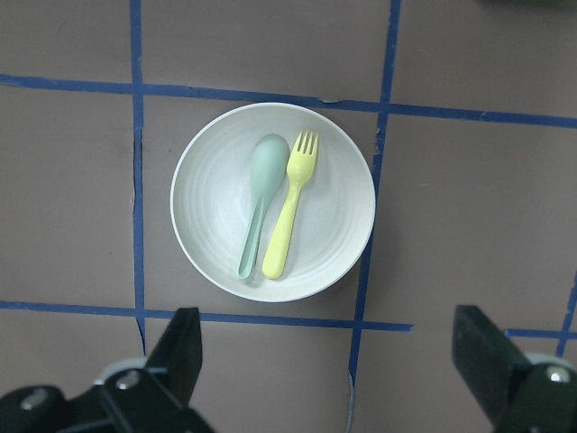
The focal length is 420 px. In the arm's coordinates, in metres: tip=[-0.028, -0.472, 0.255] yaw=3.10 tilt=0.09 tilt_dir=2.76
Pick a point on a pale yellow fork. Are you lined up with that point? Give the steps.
Pale yellow fork: at (289, 218)
Where the gripper would land: (290, 191)
Gap right in the image ~ -0.001 m
Gap up in the image ~ -0.027 m
Image right, in the arm's axes = (cos(yaw), sin(yaw)) = (cos(3.10), sin(3.10)) = (-0.999, 0.042)
Image up, in the arm's axes = (-sin(yaw), cos(yaw)) = (-0.042, -0.999)
Move = gap right * image right + gap up * image up = -0.001 * (-0.999, 0.042) + (-0.027) * (-0.042, -0.999) = (0.002, 0.027) m
Goal = tip + move = (-0.028, -0.472) + (0.002, 0.027) = (-0.026, -0.445) m
Distance to move = sqrt(0.002**2 + 0.027**2) = 0.027 m
Lined up (within 0.02 m)? 0.027 >= 0.02, so no
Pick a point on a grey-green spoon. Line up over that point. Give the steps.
Grey-green spoon: at (258, 194)
Where the gripper would land: (290, 191)
Gap right in the image ~ -0.031 m
Gap up in the image ~ -0.001 m
Image right, in the arm's axes = (cos(yaw), sin(yaw)) = (cos(3.10), sin(3.10)) = (-0.999, 0.042)
Image up, in the arm's axes = (-sin(yaw), cos(yaw)) = (-0.042, -0.999)
Move = gap right * image right + gap up * image up = -0.031 * (-0.999, 0.042) + (-0.001) * (-0.042, -0.999) = (0.031, 0.000) m
Goal = tip + move = (-0.028, -0.472) + (0.031, 0.000) = (0.003, -0.472) m
Distance to move = sqrt(0.031**2 + 0.000**2) = 0.031 m
Lined up to begin with (within 0.02 m)? 0.031 >= 0.02, so no
